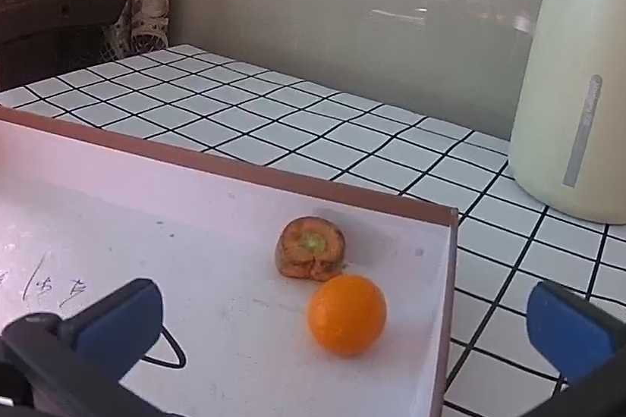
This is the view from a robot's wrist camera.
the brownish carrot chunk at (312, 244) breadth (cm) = 3.3
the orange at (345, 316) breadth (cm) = 3.3
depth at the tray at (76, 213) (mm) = 308
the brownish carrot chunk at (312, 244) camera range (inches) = 11.0
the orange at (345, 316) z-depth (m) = 0.230
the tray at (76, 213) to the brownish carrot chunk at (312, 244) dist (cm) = 14.6
